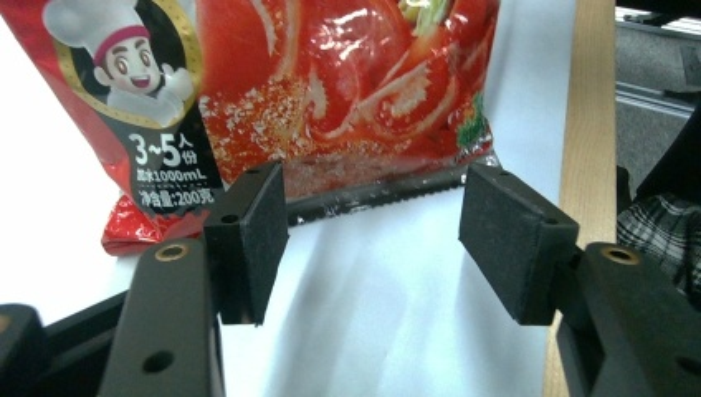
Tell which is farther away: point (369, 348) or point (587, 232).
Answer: point (587, 232)
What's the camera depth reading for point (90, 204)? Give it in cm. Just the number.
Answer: 14.7
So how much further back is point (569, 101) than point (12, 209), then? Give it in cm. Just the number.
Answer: 5.2
